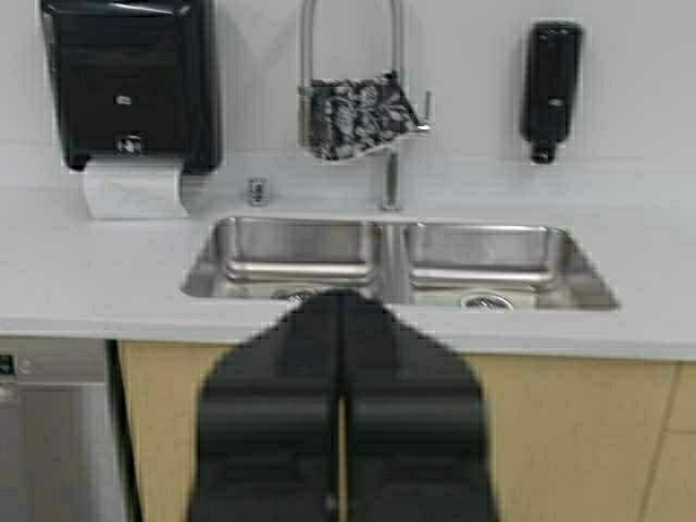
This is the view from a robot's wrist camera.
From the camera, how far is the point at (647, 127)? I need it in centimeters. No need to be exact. 147
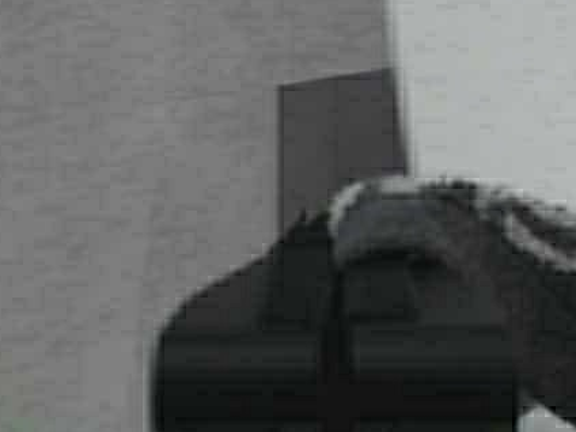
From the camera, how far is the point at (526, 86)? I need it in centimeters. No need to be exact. 27
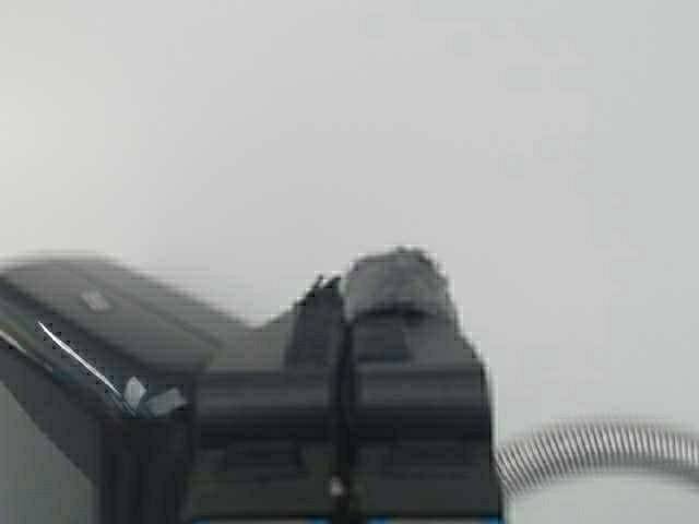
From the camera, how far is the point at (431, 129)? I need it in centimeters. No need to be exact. 48
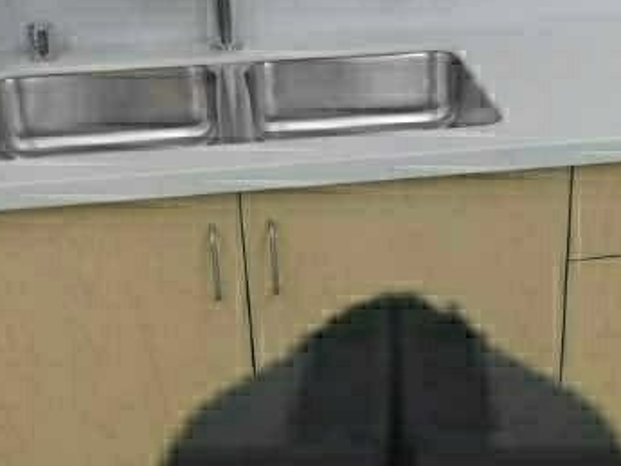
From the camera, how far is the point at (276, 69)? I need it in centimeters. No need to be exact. 184
